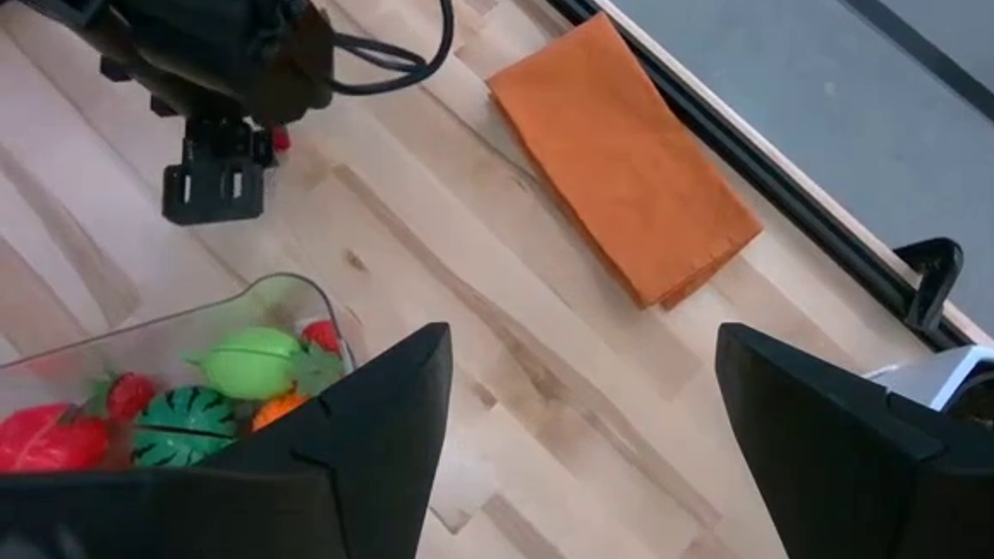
Prompt: After a pan to centre the red strawberry at pixel (55, 439) that goes twice as far as needed, on which side of centre does the red strawberry at pixel (55, 439) end up, left or right?
Response: right

Prompt: If a marble started at the orange cloth at pixel (654, 208) and rolled straight toward the right edge of the photo, would it cross the photo's centre line?
Response: no

